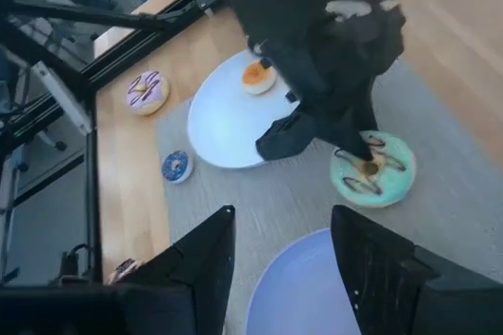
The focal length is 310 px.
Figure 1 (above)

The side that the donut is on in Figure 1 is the left.
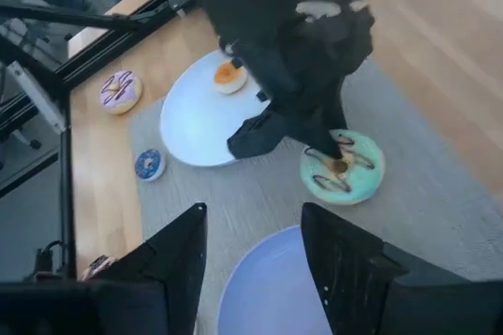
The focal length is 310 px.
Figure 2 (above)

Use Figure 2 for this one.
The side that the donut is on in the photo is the left.
